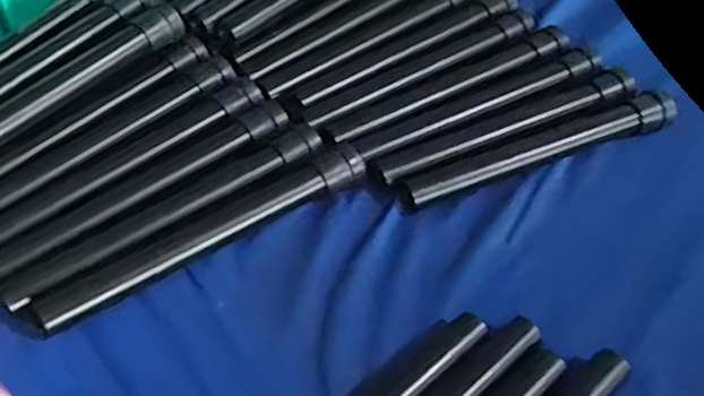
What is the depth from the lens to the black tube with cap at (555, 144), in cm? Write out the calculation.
Opposite edges: (409, 198), (674, 102)
Physical size parallel to the image plane ~ 22.3 cm
Size in pixels = sqrt((674 - 409)**2 + (198 - 102)**2) = 282 px
Focal length ~ 730 px
Distance from the camera = focal length * physical size / size in pixels = 730 * 22.3 / 282 = 57.7 cm
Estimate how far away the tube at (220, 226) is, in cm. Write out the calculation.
Opposite edges: (39, 315), (360, 155)
Physical size parallel to the image plane ~ 25.2 cm
Size in pixels = sqrt((360 - 39)**2 + (315 - 155)**2) = 359 px
Distance from the camera = focal length * physical size / size in pixels = 730 * 25.2 / 359 = 51.2 cm
